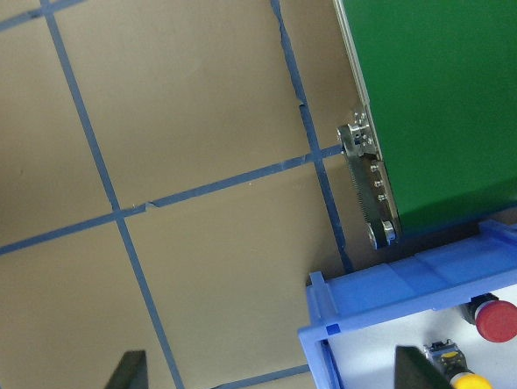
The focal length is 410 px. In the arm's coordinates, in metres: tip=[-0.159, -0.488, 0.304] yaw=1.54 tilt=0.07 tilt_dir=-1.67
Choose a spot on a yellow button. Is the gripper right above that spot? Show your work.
Yellow button: pixel (470, 384)
Where the gripper would land: (269, 232)
Gap right in the picture: about 0.183 m
Gap up in the picture: about -0.126 m
Picture right, in the arm's axes = (cos(yaw), sin(yaw)) = (cos(1.54), sin(1.54)) = (0.031, 1.000)
Picture up, in the arm's axes = (-sin(yaw), cos(yaw)) = (-1.000, 0.031)
Move = gap right * picture right + gap up * picture up = 0.183 * (0.031, 1.000) + (-0.126) * (-1.000, 0.031) = (0.132, 0.179) m
New position = tip + move = (-0.159, -0.488) + (0.132, 0.179) = (-0.027, -0.309) m
Distance to move = sqrt(0.132^2 + 0.179^2) = 0.222 m
Lined up (within 0.02 m)? 0.222 >= 0.02, so no
